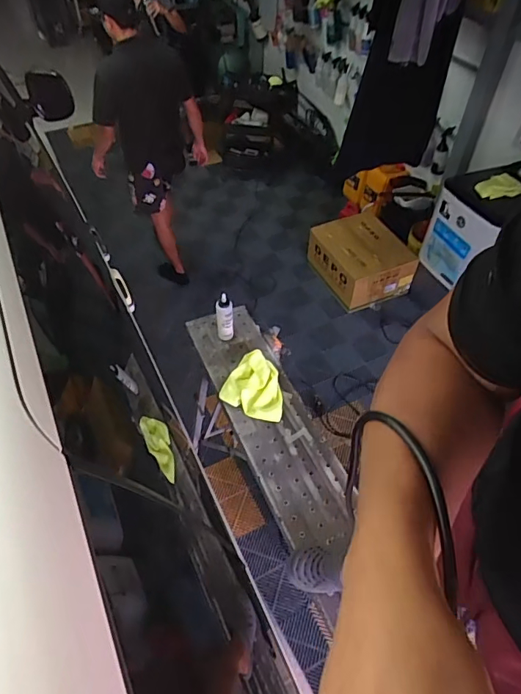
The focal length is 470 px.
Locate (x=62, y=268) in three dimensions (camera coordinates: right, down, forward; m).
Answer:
(-0.712, -0.282, 1.711)

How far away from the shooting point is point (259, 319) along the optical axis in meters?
2.812

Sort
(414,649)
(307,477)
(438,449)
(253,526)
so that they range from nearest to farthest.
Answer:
(414,649), (438,449), (307,477), (253,526)

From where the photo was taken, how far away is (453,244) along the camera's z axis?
234.9cm

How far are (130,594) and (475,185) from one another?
7.234 ft

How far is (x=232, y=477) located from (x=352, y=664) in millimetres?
2129

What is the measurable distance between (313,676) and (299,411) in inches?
39.98

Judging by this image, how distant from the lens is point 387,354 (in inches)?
100.20

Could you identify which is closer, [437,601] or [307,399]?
[437,601]

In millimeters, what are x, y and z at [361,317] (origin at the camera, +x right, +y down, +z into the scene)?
(592, -174, 2785)

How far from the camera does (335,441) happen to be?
235.4cm

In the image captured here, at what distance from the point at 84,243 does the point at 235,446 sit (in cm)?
96.5

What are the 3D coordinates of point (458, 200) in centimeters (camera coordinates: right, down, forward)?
(94.7, -70.1, 227.5)

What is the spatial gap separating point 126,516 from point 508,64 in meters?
2.318

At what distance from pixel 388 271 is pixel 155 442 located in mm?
1850

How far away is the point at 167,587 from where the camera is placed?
1.017m

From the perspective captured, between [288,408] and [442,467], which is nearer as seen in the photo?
[442,467]

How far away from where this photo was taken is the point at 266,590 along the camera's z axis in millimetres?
1961

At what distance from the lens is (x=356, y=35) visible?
7.808 feet

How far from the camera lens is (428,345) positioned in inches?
13.75

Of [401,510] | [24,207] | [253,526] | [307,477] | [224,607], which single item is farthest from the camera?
[253,526]

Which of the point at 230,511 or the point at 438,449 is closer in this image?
the point at 438,449

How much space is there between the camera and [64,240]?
1.741 metres
